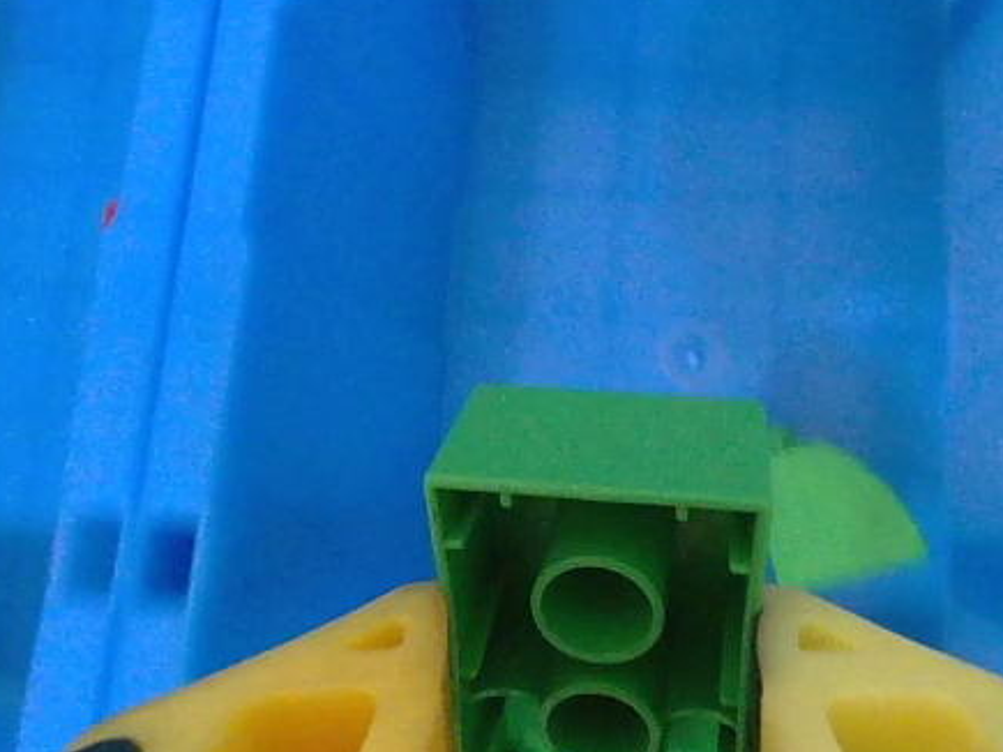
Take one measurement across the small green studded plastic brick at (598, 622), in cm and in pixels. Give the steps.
Actual size ≈ 2.7 cm
Opposite edges: (452, 618), (752, 628)
Size in pixels = sqrt((752 - 452)^2 + (628 - 618)^2) = 300 px
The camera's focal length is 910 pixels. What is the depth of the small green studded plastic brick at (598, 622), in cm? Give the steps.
Depth = focal length * actual size / size in pixels = 910 * 2.7 / 300 = 8.2 cm
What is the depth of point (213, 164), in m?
0.130
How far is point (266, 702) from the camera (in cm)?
7.0
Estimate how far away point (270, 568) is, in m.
0.138
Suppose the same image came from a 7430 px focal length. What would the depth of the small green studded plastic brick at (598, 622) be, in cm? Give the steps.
Depth = focal length * actual size / size in pixels = 7430 * 2.7 / 300 = 66.9 cm
